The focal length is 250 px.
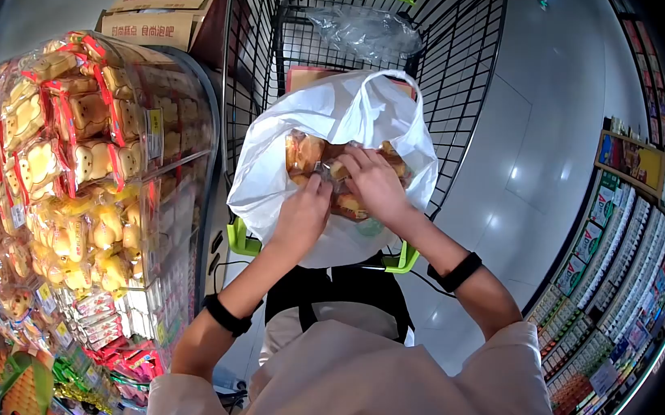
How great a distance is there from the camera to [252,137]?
36.9 centimetres

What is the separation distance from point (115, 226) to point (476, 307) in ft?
1.77

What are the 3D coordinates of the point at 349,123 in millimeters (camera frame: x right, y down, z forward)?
(25, -120, 344)

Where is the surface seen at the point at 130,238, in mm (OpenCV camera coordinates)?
(-337, 50, 313)

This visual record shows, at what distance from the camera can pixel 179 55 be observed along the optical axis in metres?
0.46

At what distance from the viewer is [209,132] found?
0.54m

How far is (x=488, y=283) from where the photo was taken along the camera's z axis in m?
0.26

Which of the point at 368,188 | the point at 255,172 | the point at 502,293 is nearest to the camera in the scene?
the point at 502,293

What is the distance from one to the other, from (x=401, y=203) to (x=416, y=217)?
2.9 cm

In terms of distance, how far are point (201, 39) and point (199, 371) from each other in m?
0.78

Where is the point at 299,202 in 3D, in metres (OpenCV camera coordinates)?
(-0.045, -0.006, 0.340)

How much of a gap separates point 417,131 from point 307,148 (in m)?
0.21

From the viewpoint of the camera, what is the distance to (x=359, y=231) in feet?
1.50

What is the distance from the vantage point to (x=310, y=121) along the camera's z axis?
13.76 inches

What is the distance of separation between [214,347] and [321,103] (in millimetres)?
383

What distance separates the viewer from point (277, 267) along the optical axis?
12.14 inches

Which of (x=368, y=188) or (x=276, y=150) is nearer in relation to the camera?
(x=368, y=188)

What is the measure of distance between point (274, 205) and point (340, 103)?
192 millimetres

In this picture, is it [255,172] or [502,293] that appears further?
[255,172]

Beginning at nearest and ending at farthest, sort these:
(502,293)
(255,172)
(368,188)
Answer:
(502,293) → (368,188) → (255,172)

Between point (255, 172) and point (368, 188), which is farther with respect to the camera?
point (255, 172)

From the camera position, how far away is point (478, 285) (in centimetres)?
26.5

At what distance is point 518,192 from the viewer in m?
1.43
